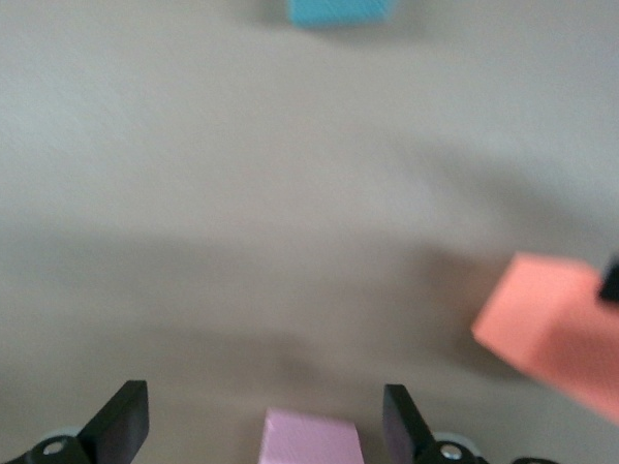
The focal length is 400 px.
Q: Looking through the wrist camera, do I go up or down to face the pink block at (x=306, y=458) head-on?
A: up
B: down
A: B
Q: Before approaching the orange block at (x=551, y=337), how far must I move horizontally and vertically to be lined up?
A: 13.8 centimeters to the left, 1.8 centimeters up
B: 13.8 centimeters to the right, 1.8 centimeters up
A: B
Q: Tell me if the pink block at (x=306, y=458) is further right than the fingers.
A: Yes
B: No
A: A
Q: How far must the end effector move forward until its tips are level with the pink block at (x=306, y=458)?
A: 5.2 centimeters
B: 7.3 centimeters
A: A
Q: how far in front of the tool tip is the orange block at (x=551, y=337), along the approach
A: 3.3 centimeters
B: 5.2 centimeters
C: 8.2 centimeters
A: A
